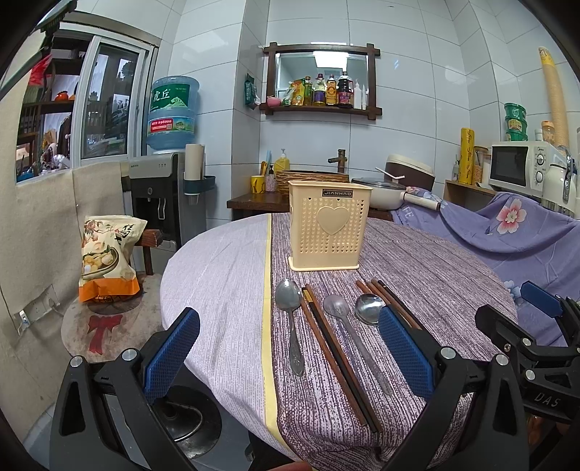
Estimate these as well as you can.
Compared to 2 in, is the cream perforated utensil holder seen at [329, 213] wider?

yes

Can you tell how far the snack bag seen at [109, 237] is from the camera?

about 17.4 in

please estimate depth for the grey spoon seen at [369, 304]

about 10.6 in

